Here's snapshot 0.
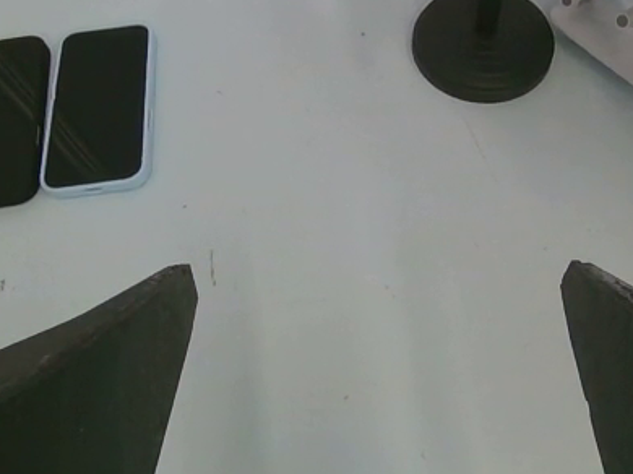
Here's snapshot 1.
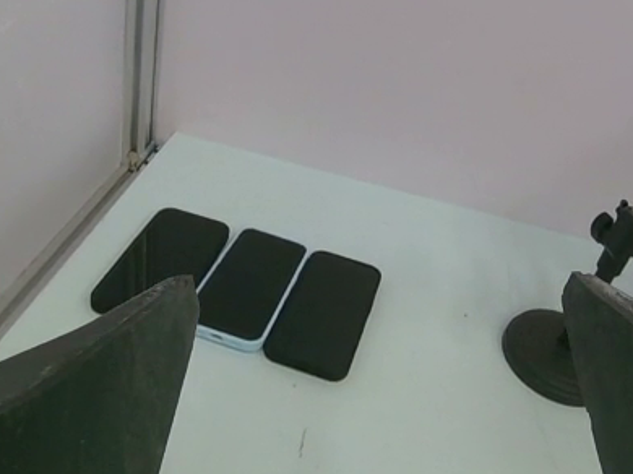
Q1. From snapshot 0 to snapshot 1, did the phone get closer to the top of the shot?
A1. no

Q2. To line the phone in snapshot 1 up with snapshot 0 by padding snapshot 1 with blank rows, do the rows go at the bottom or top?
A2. bottom

